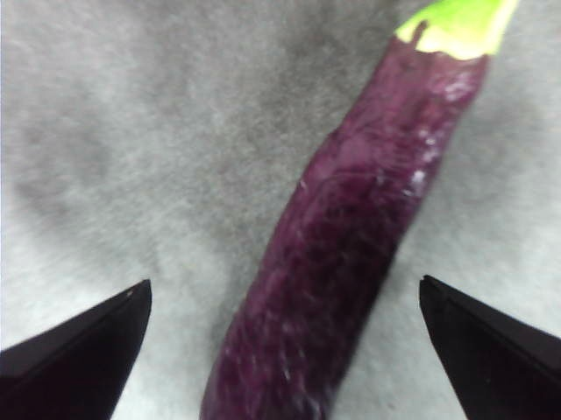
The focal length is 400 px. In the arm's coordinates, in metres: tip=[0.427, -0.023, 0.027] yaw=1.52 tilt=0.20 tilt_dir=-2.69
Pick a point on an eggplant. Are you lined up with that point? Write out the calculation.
Eggplant: pixel (285, 356)
Going straight down, the gripper lands at: (286, 290)
Offset right in the picture ≈ 0.002 m
Offset up in the picture ≈ -0.010 m
Picture right, in the arm's axes = (cos(yaw), sin(yaw)) = (cos(1.52), sin(1.52)) = (0.051, 0.999)
Picture up, in the arm's axes = (-sin(yaw), cos(yaw)) = (-0.999, 0.051)
Move = offset right × picture right + offset up × picture up = 0.002 × (0.051, 0.999) + (-0.010) × (-0.999, 0.051) = (0.010, 0.001) m
Goal = tip + move = (0.427, -0.023) + (0.010, 0.001) = (0.437, -0.022) m
Distance to move = √(0.010² + 0.001²) = 0.010 m
Lined up (within 0.02 m)? 0.010 < 0.02, so yes
